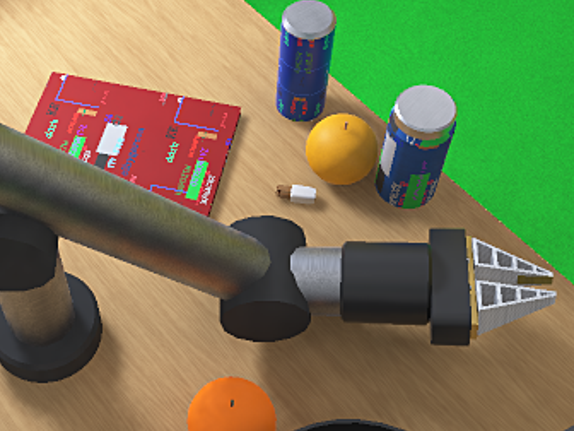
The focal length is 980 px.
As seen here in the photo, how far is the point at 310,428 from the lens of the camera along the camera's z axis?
2.467 feet

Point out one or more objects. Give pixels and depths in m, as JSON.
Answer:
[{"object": "jar", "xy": [415, 146], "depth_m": 0.920}, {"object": "book", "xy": [139, 135], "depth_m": 1.032}, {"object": "can", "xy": [304, 59], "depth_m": 0.979}]

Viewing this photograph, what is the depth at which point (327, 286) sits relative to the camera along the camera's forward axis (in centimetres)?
85.6

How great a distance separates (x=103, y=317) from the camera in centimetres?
92.1

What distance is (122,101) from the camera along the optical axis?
105.7 cm

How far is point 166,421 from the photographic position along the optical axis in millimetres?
867
